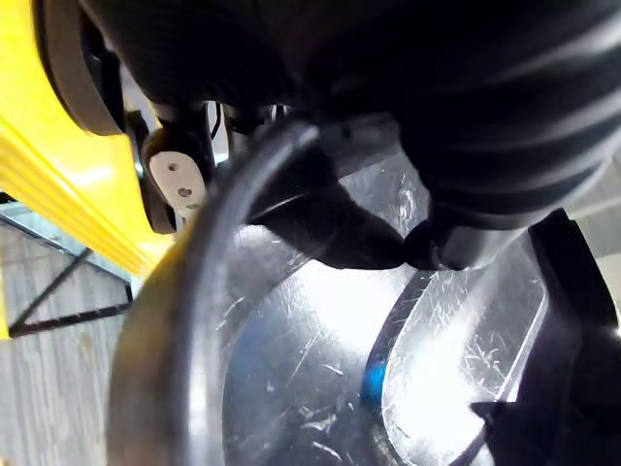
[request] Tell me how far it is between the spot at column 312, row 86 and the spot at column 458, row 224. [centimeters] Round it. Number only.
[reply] 5
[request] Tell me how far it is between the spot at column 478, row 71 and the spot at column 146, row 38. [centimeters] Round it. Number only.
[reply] 6
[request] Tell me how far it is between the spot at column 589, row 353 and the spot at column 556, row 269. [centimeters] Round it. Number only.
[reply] 8
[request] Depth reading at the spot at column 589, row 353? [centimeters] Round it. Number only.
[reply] 19
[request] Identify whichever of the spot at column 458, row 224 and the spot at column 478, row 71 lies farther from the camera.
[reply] spot at column 458, row 224
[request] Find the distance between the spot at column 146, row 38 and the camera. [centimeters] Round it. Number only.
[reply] 6
